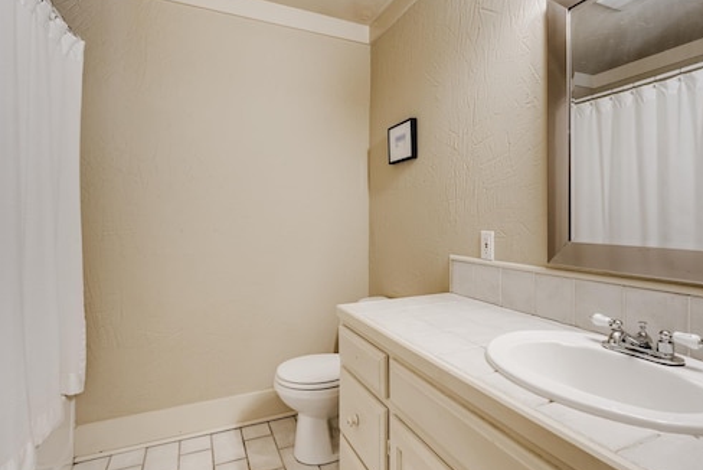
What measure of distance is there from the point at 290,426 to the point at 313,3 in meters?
2.44

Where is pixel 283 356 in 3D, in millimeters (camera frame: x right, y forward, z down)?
(-401, 2238, 721)

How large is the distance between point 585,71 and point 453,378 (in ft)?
3.19

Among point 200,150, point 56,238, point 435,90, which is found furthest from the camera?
point 200,150

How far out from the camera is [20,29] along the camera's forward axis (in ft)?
3.70

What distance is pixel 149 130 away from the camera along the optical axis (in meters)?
1.93

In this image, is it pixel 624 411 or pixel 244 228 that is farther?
pixel 244 228

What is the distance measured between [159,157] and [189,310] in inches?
32.7

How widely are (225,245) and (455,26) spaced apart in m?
1.62

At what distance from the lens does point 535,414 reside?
598mm

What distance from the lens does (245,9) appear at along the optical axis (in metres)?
2.05

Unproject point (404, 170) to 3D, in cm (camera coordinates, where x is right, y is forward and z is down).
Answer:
(30, 202, -36)

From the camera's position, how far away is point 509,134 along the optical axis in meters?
1.31

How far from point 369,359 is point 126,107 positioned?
1.75 meters

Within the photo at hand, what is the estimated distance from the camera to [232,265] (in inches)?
83.3

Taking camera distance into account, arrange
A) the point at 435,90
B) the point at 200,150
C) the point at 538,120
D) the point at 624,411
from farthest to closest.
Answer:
the point at 200,150, the point at 435,90, the point at 538,120, the point at 624,411

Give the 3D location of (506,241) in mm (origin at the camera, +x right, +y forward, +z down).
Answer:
(583, 1346, 22)

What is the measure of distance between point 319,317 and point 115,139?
147 cm

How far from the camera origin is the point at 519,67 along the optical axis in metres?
1.26

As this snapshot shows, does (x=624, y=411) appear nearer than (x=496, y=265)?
Yes

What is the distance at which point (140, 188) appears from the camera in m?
1.94

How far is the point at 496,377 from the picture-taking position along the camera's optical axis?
0.74 metres

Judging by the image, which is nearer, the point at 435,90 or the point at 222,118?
the point at 435,90
